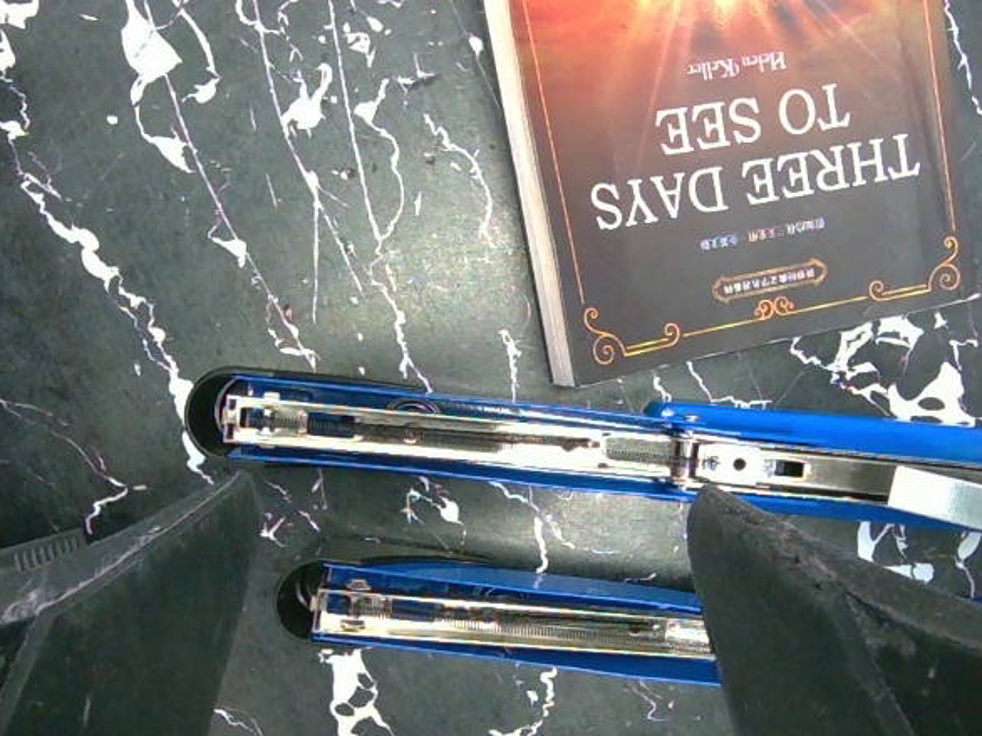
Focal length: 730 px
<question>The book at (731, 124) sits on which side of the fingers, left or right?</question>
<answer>Pretty sure it's right.</answer>
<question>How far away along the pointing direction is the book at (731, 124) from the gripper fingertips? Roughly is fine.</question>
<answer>Approximately 13 cm.</answer>
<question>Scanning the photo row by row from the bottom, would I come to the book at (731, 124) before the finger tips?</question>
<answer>No.</answer>
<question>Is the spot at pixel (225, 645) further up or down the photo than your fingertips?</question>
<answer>In the photo, the spot at pixel (225, 645) appears further down.</answer>
